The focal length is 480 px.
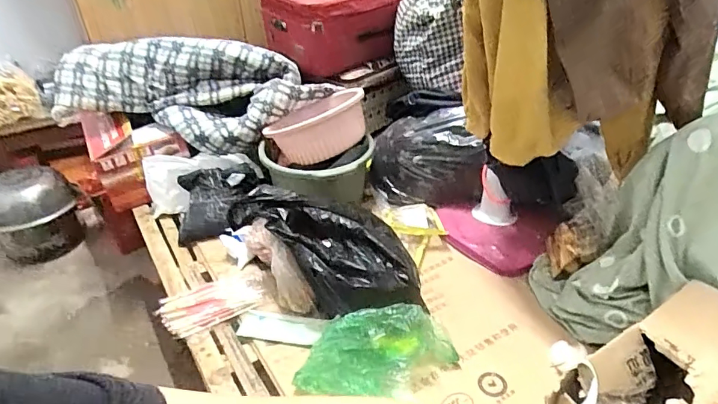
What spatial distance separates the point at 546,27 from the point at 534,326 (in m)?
0.721

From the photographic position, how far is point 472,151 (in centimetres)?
147.4

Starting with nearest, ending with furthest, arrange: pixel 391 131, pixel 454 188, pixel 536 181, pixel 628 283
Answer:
pixel 628 283, pixel 536 181, pixel 454 188, pixel 391 131

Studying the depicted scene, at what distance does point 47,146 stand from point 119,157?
108.1cm

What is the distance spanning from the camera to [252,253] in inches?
56.87

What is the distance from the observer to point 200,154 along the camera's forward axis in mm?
1728

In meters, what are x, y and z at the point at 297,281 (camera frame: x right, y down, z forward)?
(-0.156, 0.201, 1.210)

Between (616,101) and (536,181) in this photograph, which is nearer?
(616,101)

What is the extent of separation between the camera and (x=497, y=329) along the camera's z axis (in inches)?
47.88

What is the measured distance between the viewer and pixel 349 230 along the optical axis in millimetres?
1253

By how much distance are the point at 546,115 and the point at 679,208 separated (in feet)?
1.110

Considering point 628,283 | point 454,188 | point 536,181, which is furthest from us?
point 454,188

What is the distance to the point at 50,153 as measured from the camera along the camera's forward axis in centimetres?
247.0

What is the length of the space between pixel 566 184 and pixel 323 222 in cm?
69.6

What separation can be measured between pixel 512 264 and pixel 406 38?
0.953m

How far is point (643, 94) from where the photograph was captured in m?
1.043

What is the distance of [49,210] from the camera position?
2165mm

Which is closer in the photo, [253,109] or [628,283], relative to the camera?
[628,283]

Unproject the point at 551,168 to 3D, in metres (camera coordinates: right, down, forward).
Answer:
(0.543, -0.096, 1.353)

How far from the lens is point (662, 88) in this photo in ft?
3.503

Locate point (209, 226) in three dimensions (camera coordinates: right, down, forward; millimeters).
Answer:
(-490, 80, 1567)

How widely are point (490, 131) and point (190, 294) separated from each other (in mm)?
932

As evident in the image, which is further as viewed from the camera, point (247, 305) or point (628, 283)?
point (247, 305)
